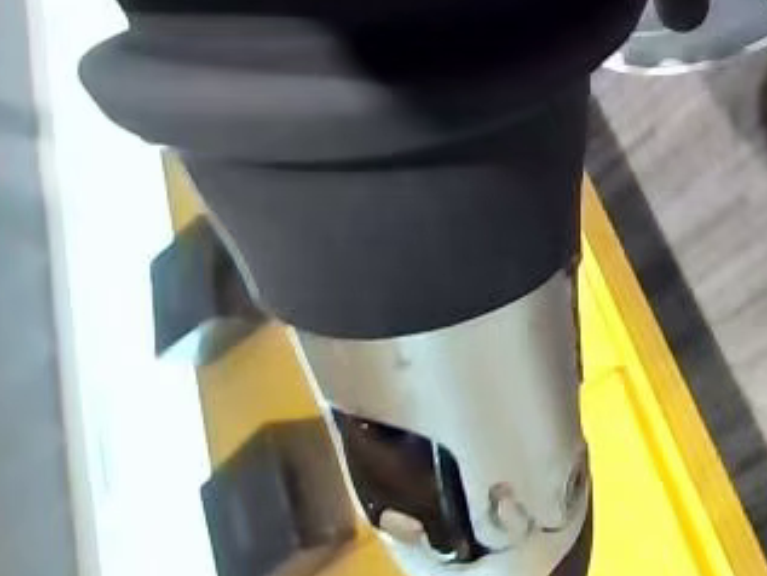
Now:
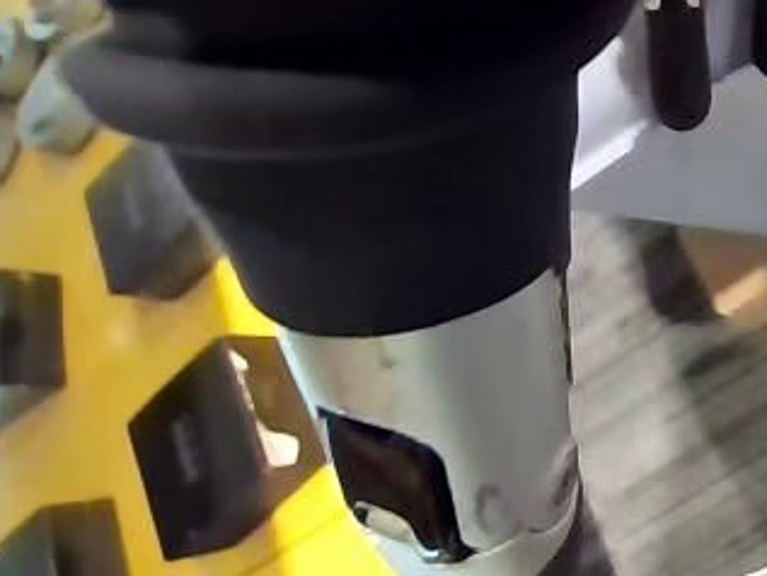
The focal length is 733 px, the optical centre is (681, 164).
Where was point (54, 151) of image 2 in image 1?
hidden
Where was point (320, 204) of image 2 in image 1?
on the gripper
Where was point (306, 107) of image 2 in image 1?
on the gripper
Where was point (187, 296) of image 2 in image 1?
hidden
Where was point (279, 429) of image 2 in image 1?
hidden
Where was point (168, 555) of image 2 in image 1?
hidden
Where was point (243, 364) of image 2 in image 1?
hidden
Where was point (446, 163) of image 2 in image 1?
on the gripper
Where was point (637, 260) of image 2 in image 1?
out of view
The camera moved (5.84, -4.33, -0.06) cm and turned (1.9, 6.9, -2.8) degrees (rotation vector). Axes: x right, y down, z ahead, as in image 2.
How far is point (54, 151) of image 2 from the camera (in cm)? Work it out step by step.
In image 1: hidden, so can't triangulate
Depth ≈ 65.9 cm
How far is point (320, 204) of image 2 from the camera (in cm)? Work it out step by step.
In image 1: it moves with the camera, so can't triangulate
Depth ≈ 5.8 cm
